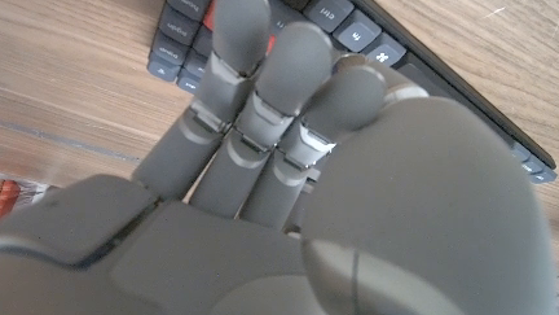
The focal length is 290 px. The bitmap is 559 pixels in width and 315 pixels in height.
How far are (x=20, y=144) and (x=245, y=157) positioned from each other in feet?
1.524

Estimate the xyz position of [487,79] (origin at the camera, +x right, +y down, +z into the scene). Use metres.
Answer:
(0.131, -0.045, 0.177)

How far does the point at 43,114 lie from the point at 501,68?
0.414 meters

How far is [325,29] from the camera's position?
0.471ft

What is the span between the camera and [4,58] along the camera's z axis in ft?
0.788

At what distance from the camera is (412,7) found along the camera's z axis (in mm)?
145

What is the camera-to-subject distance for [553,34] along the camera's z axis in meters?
0.145

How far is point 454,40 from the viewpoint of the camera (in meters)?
0.157

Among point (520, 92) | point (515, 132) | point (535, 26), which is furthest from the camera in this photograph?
point (515, 132)

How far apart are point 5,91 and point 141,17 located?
20.9 cm

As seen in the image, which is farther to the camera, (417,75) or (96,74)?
(96,74)

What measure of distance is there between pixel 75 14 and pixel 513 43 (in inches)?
10.33

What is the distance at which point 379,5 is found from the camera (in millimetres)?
145

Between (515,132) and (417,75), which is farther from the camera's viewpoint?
(515,132)

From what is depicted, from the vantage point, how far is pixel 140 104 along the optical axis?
266 mm

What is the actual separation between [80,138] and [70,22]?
0.196 meters

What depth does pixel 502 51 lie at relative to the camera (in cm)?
15.8

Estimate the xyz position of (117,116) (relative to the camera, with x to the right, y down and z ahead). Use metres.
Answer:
(-0.162, -0.039, 0.292)

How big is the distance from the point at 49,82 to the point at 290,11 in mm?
240

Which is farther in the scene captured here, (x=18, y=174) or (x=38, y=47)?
(x=18, y=174)

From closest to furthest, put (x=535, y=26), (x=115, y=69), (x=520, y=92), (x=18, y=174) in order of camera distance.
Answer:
(x=535, y=26) < (x=520, y=92) < (x=115, y=69) < (x=18, y=174)

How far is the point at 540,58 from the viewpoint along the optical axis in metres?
0.159

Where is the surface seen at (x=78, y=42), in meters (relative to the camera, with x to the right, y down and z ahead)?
(-0.144, -0.076, 0.208)
